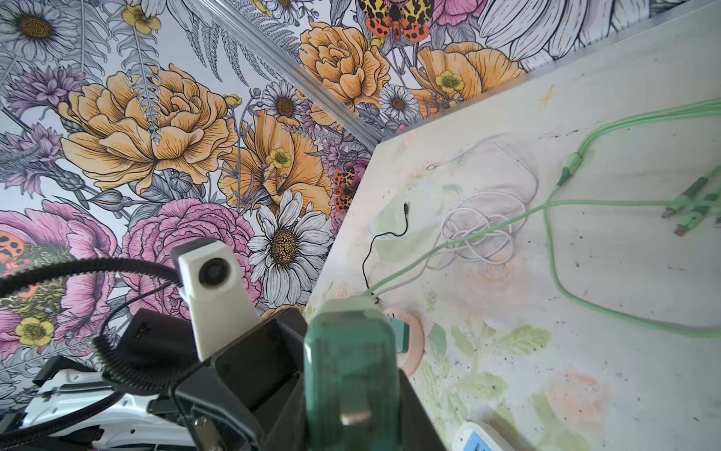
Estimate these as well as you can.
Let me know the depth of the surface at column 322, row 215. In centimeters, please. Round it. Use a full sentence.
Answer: The surface at column 322, row 215 appears at a camera distance of 84 cm.
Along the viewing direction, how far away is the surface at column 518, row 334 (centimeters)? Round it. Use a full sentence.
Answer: From the viewpoint of this photo, the surface at column 518, row 334 is 30 cm away.
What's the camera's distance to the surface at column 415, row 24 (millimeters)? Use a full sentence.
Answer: Relative to the camera, the surface at column 415, row 24 sits at a depth of 494 mm.
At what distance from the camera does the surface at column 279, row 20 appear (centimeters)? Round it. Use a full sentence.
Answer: In camera coordinates, the surface at column 279, row 20 has a depth of 65 cm.
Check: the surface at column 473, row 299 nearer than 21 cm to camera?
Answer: No
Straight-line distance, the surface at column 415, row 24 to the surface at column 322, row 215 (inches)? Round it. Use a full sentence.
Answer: From the surface at column 415, row 24 to the surface at column 322, row 215 it is 21 in.
